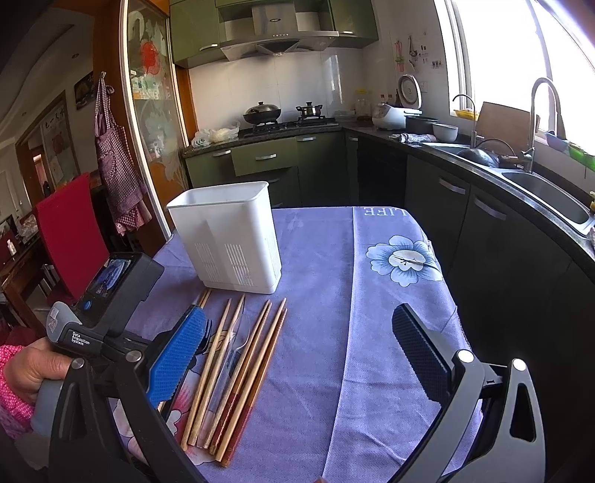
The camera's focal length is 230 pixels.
1. The spot at (130, 342) vs the spot at (309, 267): is the first one nearer the camera? Reply YES or NO.
YES
2. How far into the scene is the spot at (280, 264), counting from the camera? Report lengths in cm.
36.0
3. Estimate the distance from the camera to the spot at (309, 68). Report lengths in cm.
172.0
4. What's the range from the camera to the spot at (476, 326)? Report lengths in cm.
55.2
5. Please report the distance between the lens and the spot at (190, 211). Report lengths in cm.
27.2
6. How far does the spot at (137, 213) lie from the point of view of this shot? Report lengths in cm.
116.6
7. Estimate, in the real 3D scene, the distance from the spot at (130, 342) to the spot at (280, 264). Report lengths in cm.
25.7
8. What's the distance between the spot at (309, 267) and the spot at (190, 211)? Report lengths in cm.
20.8
